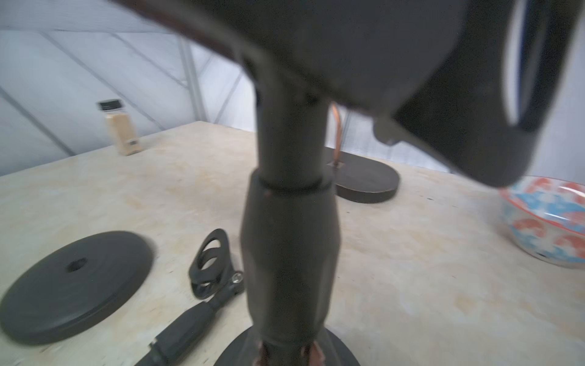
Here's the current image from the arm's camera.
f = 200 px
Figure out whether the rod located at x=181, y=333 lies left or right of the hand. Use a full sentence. Relative to the end effector, the rod located at x=181, y=333 falls on the left.
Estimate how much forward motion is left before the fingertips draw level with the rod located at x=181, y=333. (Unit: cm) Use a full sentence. The axial distance from the jaws to the rod located at x=181, y=333 is 2.7 centimeters.
